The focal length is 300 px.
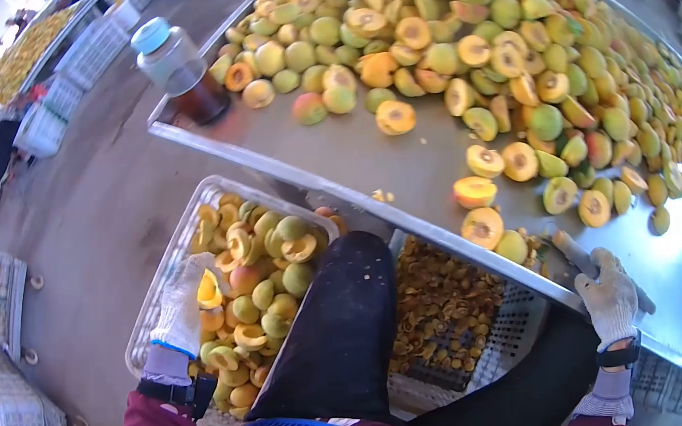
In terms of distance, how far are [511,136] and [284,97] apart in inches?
17.39

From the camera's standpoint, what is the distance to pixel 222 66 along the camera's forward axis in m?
0.559

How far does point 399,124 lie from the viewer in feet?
1.526

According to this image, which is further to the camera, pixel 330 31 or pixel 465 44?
pixel 330 31

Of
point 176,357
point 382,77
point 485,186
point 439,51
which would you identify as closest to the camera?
point 176,357

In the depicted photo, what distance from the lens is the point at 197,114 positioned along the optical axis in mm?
537

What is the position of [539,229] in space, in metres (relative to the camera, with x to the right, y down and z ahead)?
(0.323, 0.025, 0.411)

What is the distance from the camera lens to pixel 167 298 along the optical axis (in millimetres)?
342

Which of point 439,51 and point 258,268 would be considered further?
point 258,268

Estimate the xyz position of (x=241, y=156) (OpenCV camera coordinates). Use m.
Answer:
(-0.156, -0.091, 0.456)

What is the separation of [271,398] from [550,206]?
508 mm

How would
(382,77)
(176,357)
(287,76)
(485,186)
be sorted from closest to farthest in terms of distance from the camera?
1. (176,357)
2. (485,186)
3. (382,77)
4. (287,76)

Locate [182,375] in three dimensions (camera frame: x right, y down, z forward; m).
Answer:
(-0.205, 0.220, 0.321)

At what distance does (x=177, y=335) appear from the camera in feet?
1.045

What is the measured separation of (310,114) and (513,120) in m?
0.370

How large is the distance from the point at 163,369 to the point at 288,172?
1.082 feet

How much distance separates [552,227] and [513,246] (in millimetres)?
102

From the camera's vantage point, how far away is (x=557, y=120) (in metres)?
0.393

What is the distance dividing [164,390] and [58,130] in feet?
6.810

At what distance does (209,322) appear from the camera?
0.572m

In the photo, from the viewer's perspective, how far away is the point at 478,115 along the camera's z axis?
1.403 ft

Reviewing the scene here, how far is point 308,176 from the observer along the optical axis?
0.432m
